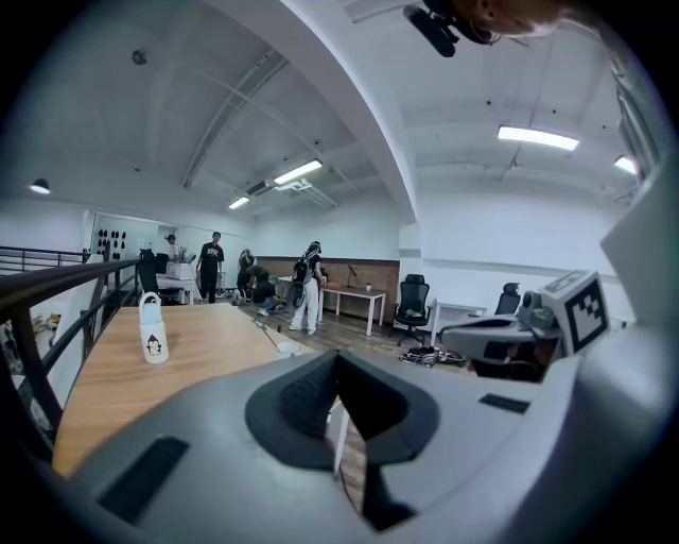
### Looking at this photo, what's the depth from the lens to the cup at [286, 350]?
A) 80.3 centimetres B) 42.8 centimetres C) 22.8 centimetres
B)

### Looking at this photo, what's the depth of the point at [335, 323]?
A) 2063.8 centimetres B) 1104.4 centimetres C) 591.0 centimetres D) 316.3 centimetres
D)

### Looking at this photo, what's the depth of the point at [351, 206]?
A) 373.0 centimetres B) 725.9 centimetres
A)

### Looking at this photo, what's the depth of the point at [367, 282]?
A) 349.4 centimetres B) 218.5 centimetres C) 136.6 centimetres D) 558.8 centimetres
A)

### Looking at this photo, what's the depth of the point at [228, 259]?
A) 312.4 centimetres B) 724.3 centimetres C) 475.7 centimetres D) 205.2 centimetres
C)

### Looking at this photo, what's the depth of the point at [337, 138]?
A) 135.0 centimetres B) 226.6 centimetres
B)

